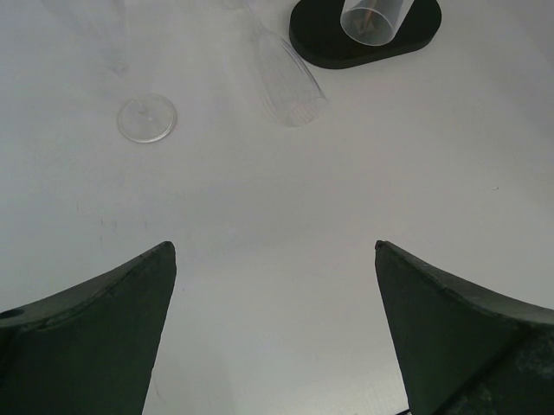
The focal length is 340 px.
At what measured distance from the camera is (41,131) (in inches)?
15.46

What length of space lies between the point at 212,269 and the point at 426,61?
396 mm

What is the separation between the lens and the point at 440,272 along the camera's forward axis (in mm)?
105

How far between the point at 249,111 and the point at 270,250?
0.177 meters

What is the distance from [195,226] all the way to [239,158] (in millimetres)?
95

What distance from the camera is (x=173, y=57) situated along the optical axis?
0.437 m

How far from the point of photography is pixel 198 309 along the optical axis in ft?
1.123

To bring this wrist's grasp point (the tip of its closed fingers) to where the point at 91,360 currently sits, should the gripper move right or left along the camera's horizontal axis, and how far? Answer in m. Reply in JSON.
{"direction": "left", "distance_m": 0.044}

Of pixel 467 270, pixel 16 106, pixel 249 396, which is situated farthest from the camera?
pixel 16 106

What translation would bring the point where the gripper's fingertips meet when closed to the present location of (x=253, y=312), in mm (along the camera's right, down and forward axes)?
(-25, 89, 196)

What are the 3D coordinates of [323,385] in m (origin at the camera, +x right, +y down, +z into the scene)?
(0.043, 0.174, 0.328)

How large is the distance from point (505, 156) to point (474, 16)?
0.230 meters

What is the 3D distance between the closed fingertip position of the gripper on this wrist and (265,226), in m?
0.225

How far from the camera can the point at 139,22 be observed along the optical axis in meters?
0.452

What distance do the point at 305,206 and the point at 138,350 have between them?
289mm

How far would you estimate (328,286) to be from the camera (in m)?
0.358

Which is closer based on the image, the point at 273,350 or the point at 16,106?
the point at 273,350

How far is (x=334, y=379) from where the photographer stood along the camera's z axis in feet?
1.084

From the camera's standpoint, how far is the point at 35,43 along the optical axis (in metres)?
0.431

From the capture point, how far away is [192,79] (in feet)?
1.404

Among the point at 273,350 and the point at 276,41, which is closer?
the point at 273,350

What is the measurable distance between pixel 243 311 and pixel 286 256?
7.3 cm

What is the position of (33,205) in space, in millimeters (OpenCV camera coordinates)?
(-270, -3, 365)

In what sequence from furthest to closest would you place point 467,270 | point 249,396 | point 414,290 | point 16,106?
point 16,106
point 467,270
point 249,396
point 414,290

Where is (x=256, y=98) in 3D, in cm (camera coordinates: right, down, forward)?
(-2.9, -13.9, 42.5)

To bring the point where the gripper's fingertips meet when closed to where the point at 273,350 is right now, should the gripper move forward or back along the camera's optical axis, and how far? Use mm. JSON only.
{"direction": "forward", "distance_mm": 186}

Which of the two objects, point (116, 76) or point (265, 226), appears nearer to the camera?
point (265, 226)
